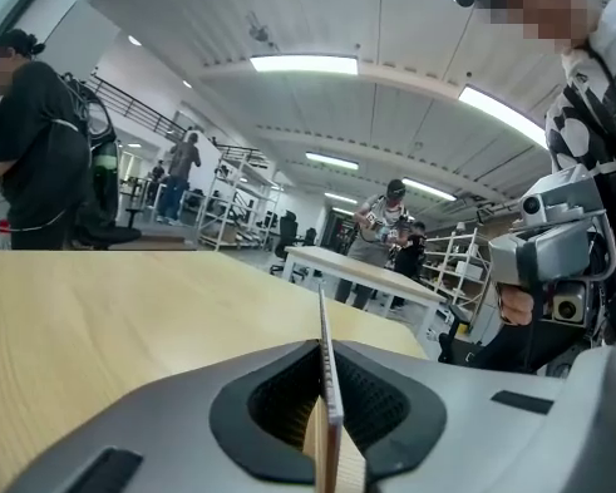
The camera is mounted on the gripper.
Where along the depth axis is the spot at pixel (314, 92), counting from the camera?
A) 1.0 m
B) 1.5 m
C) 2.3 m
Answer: C
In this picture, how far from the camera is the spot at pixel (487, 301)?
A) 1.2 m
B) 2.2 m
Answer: B
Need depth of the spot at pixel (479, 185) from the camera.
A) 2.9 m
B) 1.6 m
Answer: A
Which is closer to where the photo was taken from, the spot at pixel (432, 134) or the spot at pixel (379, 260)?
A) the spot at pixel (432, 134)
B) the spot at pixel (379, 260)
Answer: B
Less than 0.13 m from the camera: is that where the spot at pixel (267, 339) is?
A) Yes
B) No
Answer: B
